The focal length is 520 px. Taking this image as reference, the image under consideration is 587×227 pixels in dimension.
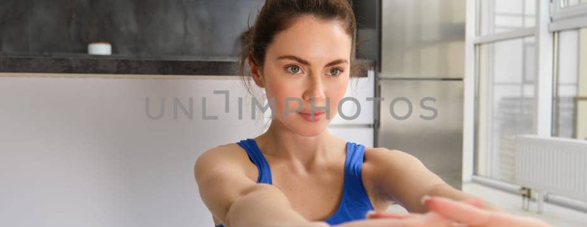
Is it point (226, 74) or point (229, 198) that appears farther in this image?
point (226, 74)

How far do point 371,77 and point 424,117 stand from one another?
0.34 metres

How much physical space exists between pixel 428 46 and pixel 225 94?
3.47ft

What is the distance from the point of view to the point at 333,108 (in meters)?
0.87

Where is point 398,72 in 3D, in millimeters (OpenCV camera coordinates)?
(413, -162, 2076)

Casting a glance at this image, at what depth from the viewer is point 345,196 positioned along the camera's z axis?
90 centimetres

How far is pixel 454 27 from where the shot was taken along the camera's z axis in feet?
6.86

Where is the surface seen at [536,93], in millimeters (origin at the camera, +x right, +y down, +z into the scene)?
(1861, -154, 4030)

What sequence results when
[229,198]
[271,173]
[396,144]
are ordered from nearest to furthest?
[229,198], [271,173], [396,144]

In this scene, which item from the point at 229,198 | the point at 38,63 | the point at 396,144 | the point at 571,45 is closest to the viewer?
the point at 229,198

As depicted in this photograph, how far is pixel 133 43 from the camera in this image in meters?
3.35

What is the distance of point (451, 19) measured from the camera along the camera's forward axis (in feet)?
6.89

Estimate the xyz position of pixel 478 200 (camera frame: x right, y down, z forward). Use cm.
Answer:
(19, 9, 55)

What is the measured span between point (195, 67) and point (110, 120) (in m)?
0.25

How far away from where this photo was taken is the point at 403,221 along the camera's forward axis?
46cm

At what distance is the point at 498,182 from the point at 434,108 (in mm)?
2787

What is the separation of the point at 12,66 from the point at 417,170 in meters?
0.97

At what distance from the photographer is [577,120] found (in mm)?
3896

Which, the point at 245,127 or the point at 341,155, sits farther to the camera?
the point at 245,127

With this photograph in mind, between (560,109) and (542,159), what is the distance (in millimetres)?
552

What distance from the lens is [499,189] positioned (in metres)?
4.51

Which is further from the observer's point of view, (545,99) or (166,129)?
(545,99)

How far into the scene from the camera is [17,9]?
10.3ft
